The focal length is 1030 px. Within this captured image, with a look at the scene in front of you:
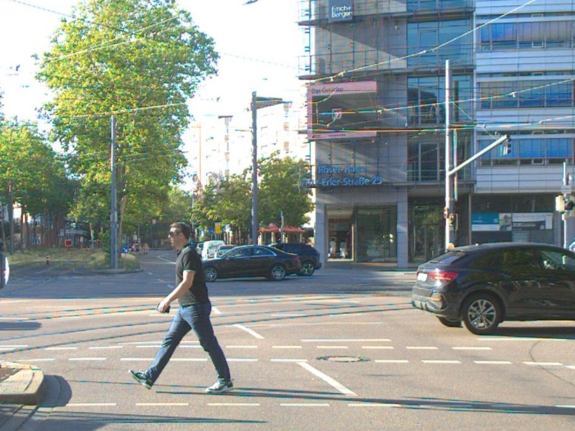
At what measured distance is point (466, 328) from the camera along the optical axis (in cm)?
1818

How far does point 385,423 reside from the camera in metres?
9.10

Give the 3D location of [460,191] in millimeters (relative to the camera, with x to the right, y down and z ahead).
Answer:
(10493, -1387, 63466)

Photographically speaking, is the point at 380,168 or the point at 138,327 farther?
the point at 380,168

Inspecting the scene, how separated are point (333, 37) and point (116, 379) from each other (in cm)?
5509

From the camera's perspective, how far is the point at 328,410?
9.81m

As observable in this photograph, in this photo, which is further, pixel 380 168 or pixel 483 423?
pixel 380 168

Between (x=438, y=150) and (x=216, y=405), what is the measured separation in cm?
5481

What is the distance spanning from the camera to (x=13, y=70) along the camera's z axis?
75.9 ft

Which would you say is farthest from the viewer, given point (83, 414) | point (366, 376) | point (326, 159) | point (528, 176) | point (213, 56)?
point (213, 56)

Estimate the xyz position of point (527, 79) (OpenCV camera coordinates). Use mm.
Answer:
(13962, -7577, 61373)

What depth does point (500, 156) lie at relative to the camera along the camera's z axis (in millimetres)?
61472

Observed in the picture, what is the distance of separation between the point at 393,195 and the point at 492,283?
4565cm

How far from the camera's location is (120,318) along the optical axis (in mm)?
21760

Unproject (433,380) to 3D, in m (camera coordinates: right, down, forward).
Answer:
(1.69, 1.83, 12.02)

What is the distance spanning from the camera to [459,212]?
68324mm

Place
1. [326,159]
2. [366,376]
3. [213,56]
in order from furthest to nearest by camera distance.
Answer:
[213,56] → [326,159] → [366,376]

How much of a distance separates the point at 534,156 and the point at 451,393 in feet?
170

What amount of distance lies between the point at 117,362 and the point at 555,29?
52454 millimetres

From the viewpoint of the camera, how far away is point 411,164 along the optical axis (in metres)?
65.1

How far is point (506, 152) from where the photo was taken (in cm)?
6135

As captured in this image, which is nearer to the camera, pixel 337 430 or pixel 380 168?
pixel 337 430

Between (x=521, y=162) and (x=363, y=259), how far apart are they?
1558 centimetres
